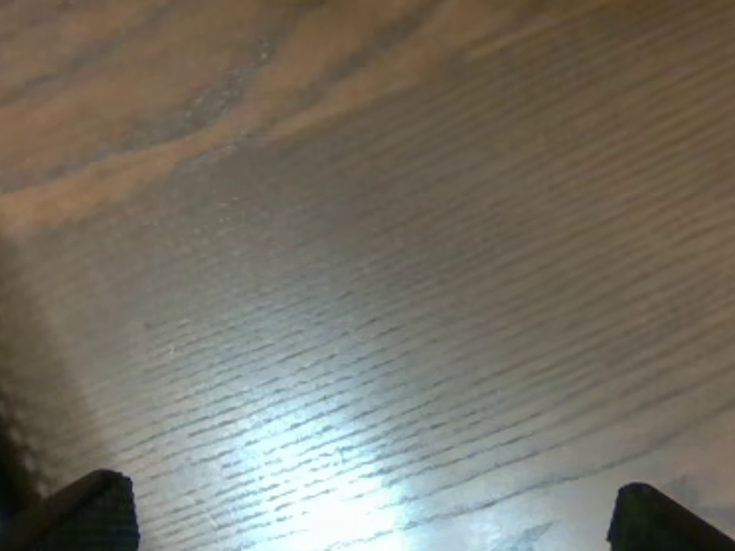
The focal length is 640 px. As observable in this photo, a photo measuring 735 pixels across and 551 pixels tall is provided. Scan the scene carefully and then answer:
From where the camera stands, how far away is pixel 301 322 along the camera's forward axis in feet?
0.797

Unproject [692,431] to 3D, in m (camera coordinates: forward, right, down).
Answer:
(0.251, 0.129, 0.062)

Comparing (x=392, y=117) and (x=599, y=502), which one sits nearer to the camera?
(x=392, y=117)

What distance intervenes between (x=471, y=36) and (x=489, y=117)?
28 millimetres

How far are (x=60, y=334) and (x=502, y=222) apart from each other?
0.173 m

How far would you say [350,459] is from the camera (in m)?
0.255

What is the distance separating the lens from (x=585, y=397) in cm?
24.8

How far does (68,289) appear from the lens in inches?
9.49

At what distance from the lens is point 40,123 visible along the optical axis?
0.747 feet

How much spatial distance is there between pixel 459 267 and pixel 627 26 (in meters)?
0.100

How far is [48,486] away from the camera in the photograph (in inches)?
10.21

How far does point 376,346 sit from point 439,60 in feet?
0.347

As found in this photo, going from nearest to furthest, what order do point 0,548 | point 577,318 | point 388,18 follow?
1. point 0,548
2. point 388,18
3. point 577,318

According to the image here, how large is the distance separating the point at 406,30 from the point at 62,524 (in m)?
0.188

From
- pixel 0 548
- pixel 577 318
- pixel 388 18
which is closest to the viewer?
pixel 0 548

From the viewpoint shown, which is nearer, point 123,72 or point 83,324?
point 123,72

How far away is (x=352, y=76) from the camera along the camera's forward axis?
22.3 cm

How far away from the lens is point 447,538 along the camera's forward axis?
0.262 meters

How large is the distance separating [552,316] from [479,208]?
0.165 feet

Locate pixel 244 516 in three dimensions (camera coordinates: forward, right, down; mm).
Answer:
(261, -51, 99)

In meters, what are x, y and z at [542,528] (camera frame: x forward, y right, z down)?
(0.261, 0.072, 0.104)

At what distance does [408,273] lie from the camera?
0.238 meters

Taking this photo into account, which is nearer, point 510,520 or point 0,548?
point 0,548
